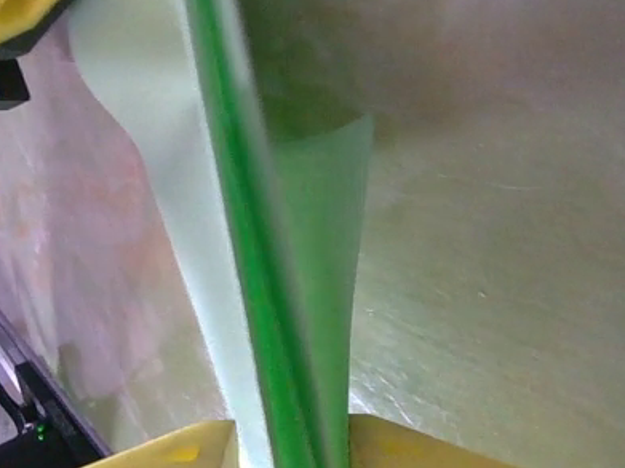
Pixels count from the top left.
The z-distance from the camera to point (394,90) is 8.9 cm.
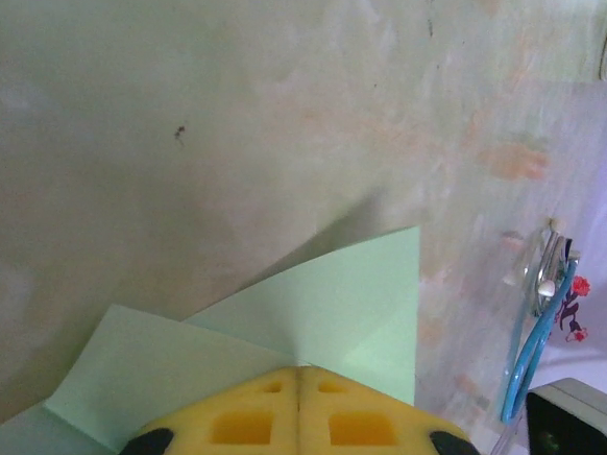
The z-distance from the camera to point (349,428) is 7.1 cm.
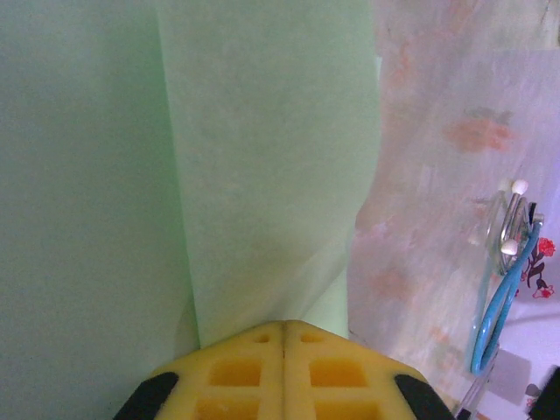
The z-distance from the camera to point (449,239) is 19.9 cm.
